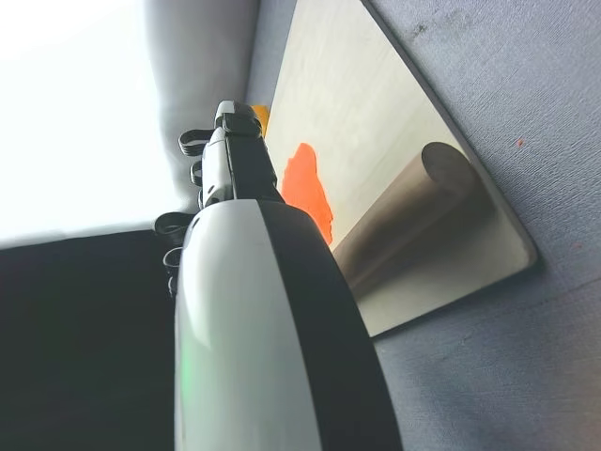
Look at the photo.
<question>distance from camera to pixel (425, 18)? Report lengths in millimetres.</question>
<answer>132 mm</answer>
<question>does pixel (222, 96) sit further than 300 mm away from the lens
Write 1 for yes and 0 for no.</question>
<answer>1</answer>
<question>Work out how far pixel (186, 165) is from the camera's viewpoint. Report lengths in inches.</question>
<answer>17.2 in</answer>
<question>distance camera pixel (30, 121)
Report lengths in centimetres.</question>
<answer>31.2 cm</answer>
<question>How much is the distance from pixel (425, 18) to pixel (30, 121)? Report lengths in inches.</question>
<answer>16.1 in</answer>
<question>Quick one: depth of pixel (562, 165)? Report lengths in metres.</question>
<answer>0.099 m</answer>
